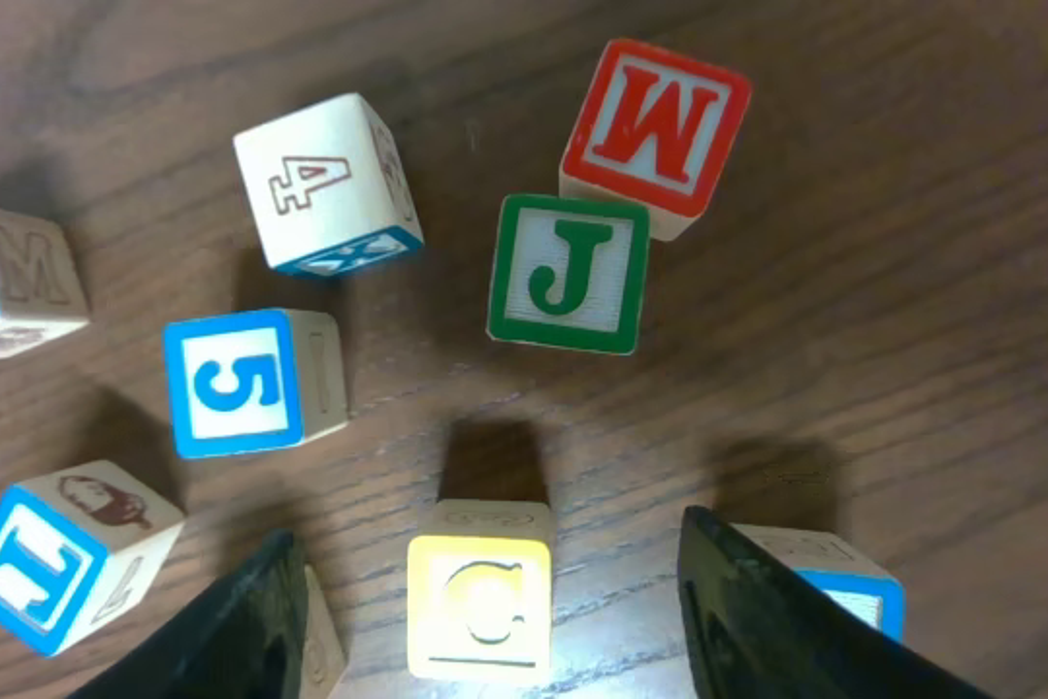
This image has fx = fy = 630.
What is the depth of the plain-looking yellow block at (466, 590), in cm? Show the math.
Actual size ≈ 3.0 cm
Opposite edges: (407, 589), (551, 593)
Size in the image = √((551 - 407)² + (593 - 589)²) = 144 px
Distance = focal length · actual size / size in the image = 630 · 3.0 / 144 = 13.1 cm
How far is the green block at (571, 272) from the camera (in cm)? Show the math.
Actual size ≈ 3.0 cm
Opposite edges: (495, 264), (642, 281)
Size in the image = √((642 - 495)² + (281 - 264)²) = 148 px
Distance = focal length · actual size / size in the image = 630 · 3.0 / 148 = 12.8 cm
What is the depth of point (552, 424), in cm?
15.9
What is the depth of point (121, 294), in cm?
17.4
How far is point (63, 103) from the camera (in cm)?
17.8
